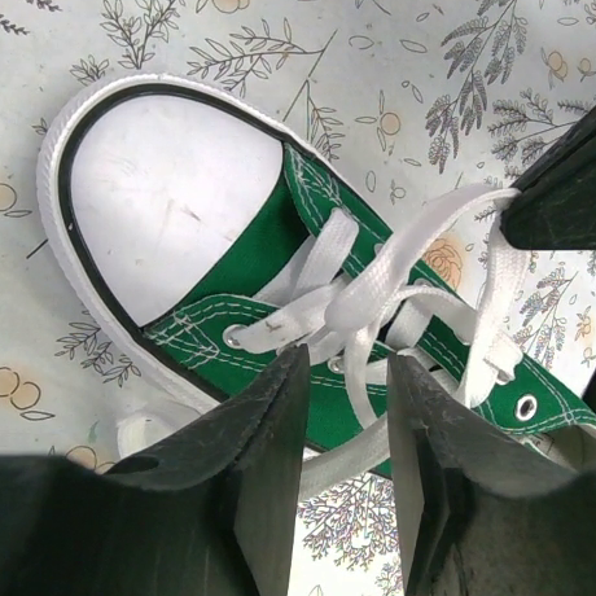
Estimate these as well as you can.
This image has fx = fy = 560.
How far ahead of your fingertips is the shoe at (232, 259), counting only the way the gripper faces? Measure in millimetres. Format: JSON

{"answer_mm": 31}

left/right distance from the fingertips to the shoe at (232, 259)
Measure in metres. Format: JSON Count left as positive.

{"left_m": 0.033}

